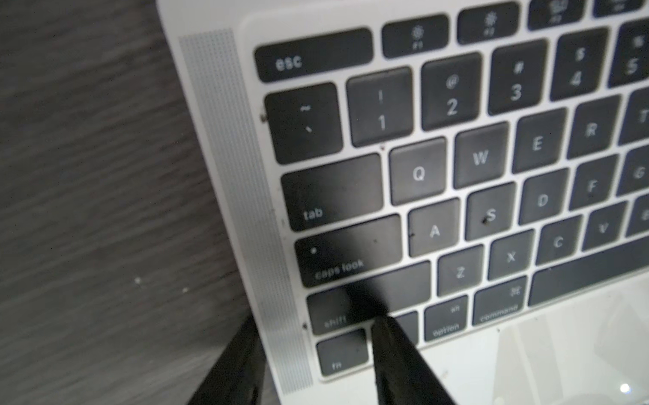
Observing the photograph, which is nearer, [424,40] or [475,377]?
[424,40]

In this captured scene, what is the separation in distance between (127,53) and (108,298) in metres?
0.059

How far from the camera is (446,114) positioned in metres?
0.072

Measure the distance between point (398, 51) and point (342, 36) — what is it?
1.3cm

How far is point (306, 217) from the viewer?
74 millimetres

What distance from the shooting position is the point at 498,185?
8.4cm

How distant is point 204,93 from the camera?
0.058 meters

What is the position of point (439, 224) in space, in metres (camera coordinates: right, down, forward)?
(0.033, 0.005, 0.085)

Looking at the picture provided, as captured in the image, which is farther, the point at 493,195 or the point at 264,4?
the point at 493,195

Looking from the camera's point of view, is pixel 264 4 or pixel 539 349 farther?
pixel 539 349

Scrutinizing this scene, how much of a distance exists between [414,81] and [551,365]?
0.433 feet

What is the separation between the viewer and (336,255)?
0.265ft

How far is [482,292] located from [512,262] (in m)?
0.013

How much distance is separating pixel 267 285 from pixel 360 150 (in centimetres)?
4.2

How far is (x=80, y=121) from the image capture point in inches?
2.27

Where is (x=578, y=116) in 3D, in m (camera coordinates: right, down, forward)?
(0.070, -0.023, 0.080)

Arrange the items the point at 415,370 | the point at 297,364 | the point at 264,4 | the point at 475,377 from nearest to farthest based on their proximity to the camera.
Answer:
the point at 264,4
the point at 415,370
the point at 297,364
the point at 475,377

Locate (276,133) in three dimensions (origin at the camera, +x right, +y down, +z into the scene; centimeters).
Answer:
(-1.1, -1.5, 6.5)

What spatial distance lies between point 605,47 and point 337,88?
0.071 meters

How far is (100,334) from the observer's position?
8.1 centimetres

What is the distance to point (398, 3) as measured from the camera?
0.059 metres

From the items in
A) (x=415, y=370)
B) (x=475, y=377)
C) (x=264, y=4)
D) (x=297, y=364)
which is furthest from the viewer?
(x=475, y=377)

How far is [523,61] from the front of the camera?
70mm
